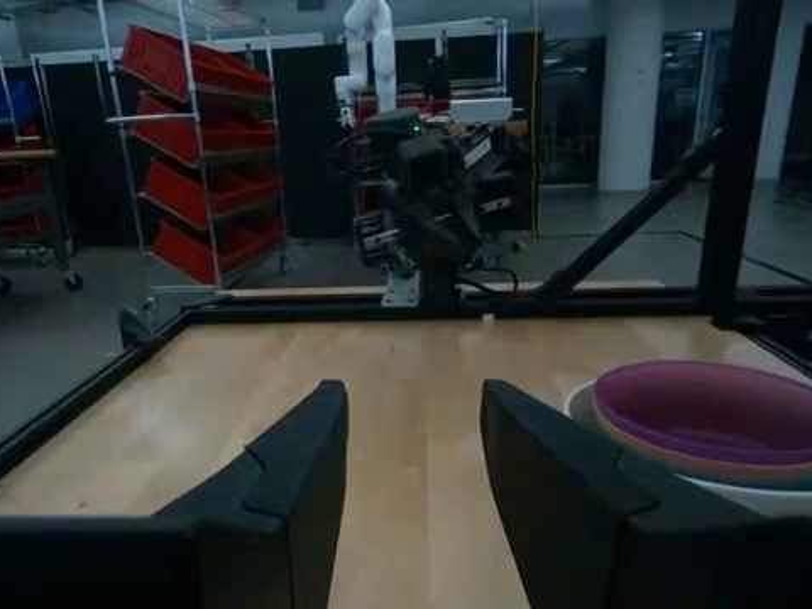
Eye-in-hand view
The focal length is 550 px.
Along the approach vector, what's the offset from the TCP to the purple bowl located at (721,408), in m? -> About 0.191 m
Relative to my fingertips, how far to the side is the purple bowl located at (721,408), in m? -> Right by 0.200 m
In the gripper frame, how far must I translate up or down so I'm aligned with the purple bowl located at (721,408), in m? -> Down by 0.112 m
